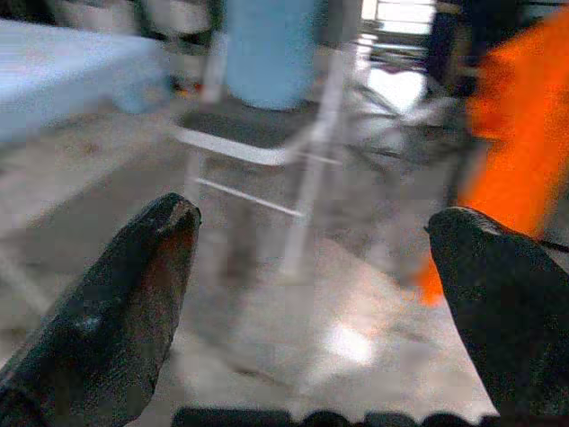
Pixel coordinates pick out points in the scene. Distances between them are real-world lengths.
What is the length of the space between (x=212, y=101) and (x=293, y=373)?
77.5 cm

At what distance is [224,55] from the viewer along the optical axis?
3.321 ft

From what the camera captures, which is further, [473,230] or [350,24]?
[350,24]

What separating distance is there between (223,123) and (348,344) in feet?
2.141

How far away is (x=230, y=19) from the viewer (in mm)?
977

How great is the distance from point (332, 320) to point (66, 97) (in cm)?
78.4

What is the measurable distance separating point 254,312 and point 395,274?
43.3cm

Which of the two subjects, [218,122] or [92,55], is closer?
[92,55]

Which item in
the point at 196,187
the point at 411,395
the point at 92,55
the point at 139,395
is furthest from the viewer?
the point at 196,187

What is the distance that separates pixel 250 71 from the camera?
3.260 ft

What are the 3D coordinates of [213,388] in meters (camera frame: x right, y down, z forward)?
(-0.164, 0.405, 0.841)

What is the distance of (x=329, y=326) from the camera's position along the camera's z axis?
949mm

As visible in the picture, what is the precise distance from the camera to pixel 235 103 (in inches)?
41.56

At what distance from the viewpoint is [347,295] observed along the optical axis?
102.5cm

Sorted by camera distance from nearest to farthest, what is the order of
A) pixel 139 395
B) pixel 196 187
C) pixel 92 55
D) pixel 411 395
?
pixel 139 395
pixel 92 55
pixel 411 395
pixel 196 187

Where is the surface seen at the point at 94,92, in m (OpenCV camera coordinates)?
(-0.233, -0.149, 0.444)

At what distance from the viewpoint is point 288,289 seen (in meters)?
1.036

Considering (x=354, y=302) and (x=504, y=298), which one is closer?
(x=504, y=298)

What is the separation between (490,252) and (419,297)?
3.372 ft

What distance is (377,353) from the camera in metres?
0.896

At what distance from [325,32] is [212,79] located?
0.357m

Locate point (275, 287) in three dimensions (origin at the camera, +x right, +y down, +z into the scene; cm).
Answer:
(-2.6, 21.1, 104.4)

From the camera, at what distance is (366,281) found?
41.79 inches
